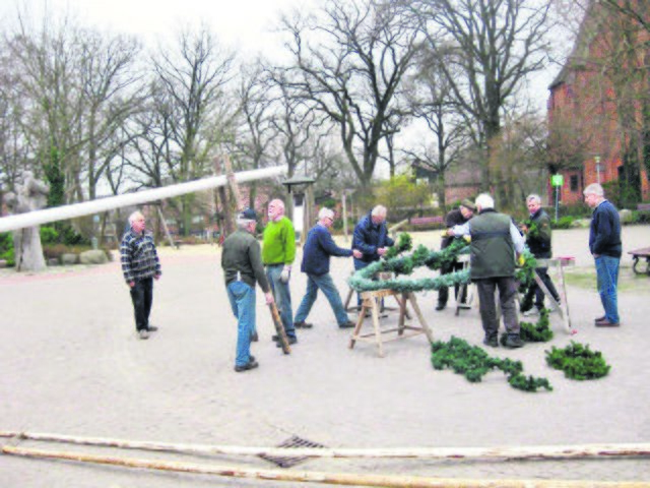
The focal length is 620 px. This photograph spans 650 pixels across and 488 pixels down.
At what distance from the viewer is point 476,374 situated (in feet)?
19.4

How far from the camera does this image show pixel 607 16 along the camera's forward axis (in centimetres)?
2016

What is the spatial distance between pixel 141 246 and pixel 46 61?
29227 millimetres

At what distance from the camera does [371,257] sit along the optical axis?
30.9 ft

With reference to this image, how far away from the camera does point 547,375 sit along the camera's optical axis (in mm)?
6012

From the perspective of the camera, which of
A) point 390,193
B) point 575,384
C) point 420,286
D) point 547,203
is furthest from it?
point 547,203

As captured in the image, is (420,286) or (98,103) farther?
(98,103)

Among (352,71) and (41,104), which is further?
(352,71)

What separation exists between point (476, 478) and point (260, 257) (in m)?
3.83

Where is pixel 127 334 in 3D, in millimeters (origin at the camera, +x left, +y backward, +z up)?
(3050, -9578, -1403)

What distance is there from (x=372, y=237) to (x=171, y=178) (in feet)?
143

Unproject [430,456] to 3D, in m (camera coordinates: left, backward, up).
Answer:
(-0.68, -3.99, -1.37)

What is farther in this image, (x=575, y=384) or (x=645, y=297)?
(x=645, y=297)

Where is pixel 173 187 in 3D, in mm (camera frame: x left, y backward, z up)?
(1430, -5844, 531)

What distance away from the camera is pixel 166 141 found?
5016 cm

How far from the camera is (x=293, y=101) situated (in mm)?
45656

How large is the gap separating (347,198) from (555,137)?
52.2 feet

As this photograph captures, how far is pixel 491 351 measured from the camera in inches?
282

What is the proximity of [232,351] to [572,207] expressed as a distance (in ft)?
115

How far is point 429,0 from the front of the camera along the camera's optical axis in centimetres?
3503

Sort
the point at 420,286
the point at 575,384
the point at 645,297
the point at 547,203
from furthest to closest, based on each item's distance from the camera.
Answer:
the point at 547,203 → the point at 645,297 → the point at 420,286 → the point at 575,384

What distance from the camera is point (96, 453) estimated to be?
4574mm

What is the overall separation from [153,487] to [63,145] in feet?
116
